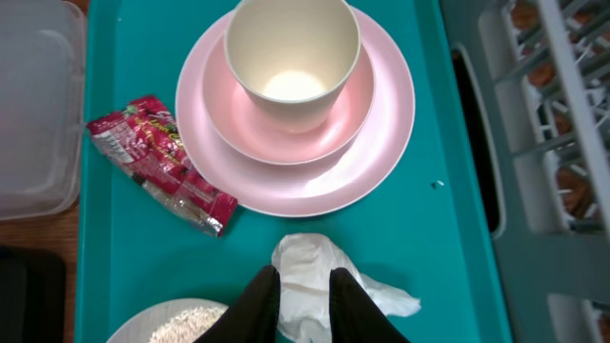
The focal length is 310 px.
### What forward advance puts the fingertips level with the pale pink plate seen at 308,190? I need it in centimeters.
~14.0 cm.

### Check whether the end effector's approach axis comes within 3.6 cm of the pale pink plate seen at 308,190. Answer yes or no.
No.

### Robot self-check: advance 8.6 cm in gripper direction; still short of the snack wrapper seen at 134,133? Answer yes or no.
Yes.

